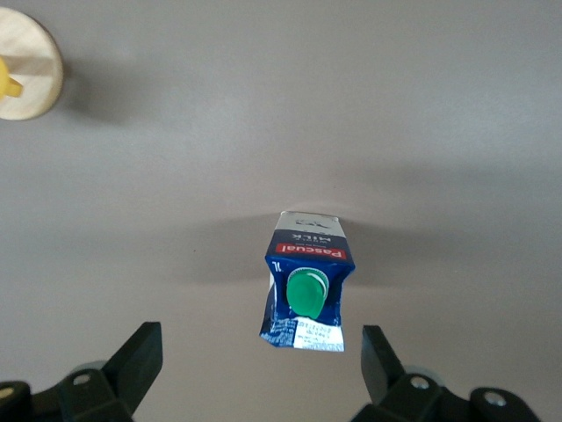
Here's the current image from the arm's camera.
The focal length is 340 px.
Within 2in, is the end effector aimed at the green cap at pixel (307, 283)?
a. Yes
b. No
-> a
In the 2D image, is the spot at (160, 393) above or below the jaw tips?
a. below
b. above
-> a
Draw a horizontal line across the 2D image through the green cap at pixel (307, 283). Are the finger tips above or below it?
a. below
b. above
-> a
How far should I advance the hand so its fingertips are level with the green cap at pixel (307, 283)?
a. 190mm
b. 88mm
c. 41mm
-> b
